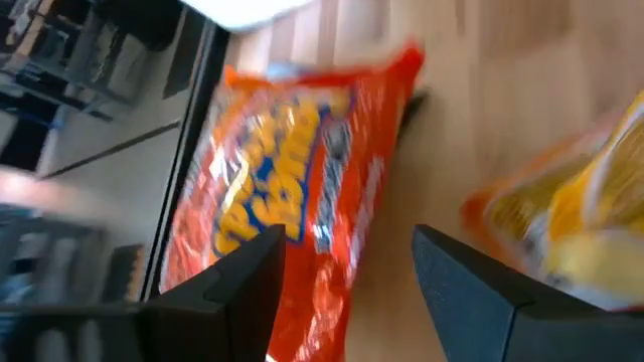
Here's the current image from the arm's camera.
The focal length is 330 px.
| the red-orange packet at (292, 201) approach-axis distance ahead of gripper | 0.8 inches |
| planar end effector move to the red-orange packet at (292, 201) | Left: 0.9 inches, up: 0.2 inches |
